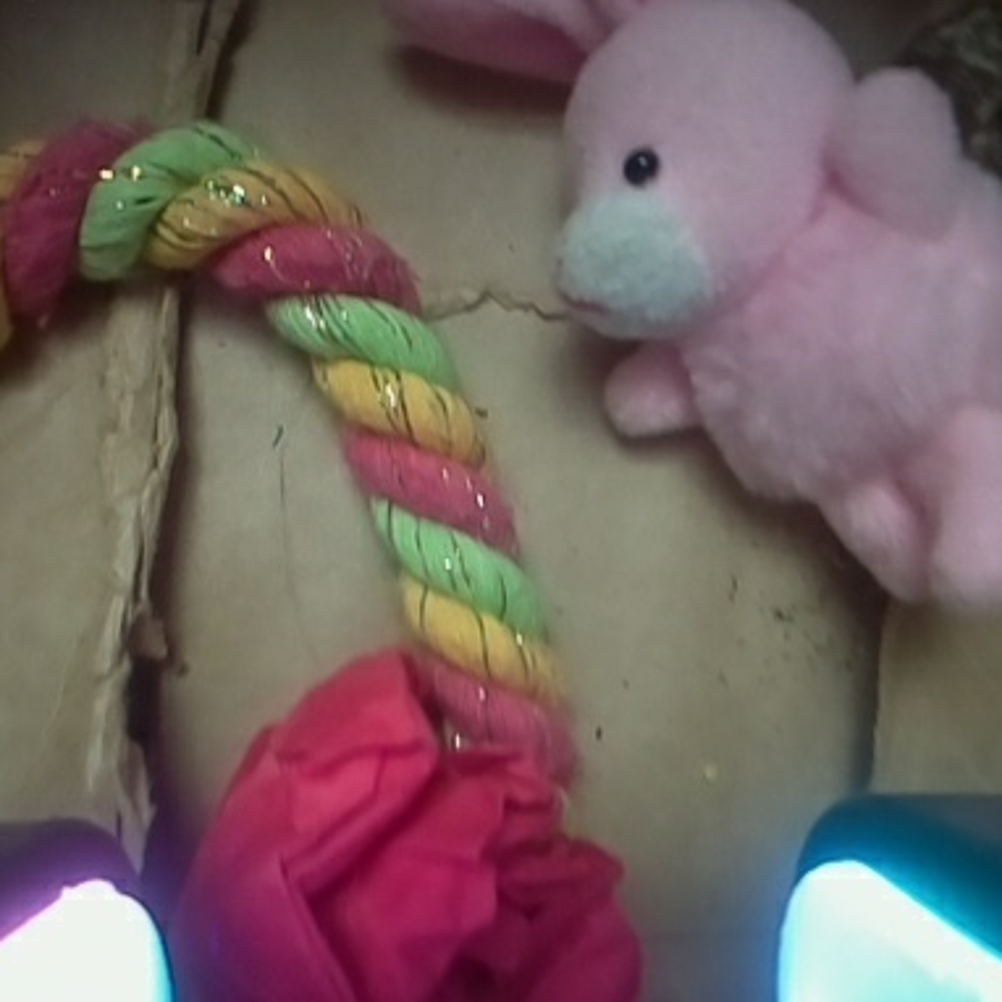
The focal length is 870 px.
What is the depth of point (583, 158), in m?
0.099
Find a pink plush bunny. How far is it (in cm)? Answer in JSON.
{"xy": [835, 295], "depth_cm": 9.3}
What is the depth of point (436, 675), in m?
0.107
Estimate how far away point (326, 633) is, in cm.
12.0
